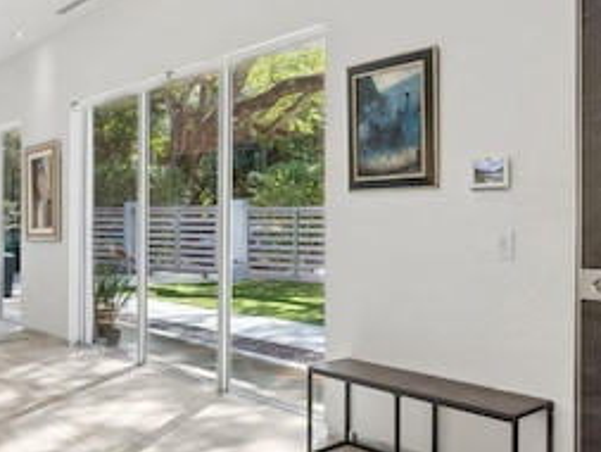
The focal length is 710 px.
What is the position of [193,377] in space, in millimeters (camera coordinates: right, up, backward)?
(-789, -1120, -5324)

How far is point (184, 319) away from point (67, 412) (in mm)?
1362

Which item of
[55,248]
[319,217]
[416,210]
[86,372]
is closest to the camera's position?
[416,210]

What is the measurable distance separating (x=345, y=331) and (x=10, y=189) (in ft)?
19.5

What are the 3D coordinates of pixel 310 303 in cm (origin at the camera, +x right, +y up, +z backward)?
(6, -48, -440)

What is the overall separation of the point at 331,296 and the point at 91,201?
142 inches

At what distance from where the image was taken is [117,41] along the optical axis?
6.07 m

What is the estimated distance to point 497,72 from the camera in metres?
3.11

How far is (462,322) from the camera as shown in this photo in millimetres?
3268

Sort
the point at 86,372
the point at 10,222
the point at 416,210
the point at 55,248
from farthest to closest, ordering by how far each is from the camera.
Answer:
1. the point at 10,222
2. the point at 55,248
3. the point at 86,372
4. the point at 416,210

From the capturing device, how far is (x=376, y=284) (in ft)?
12.2

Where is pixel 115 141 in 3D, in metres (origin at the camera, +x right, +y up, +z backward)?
(-1.65, 0.75, -6.39)

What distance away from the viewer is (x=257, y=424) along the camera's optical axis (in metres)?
4.22

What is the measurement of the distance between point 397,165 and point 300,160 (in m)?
0.95

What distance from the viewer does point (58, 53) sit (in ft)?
23.4

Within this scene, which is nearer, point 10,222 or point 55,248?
point 55,248

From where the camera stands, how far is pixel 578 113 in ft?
9.27

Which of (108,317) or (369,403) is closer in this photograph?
(369,403)

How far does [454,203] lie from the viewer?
130 inches

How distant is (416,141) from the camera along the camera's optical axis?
11.3 feet

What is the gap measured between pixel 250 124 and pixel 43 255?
370cm

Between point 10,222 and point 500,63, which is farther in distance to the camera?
point 10,222

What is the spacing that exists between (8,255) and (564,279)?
24.9ft
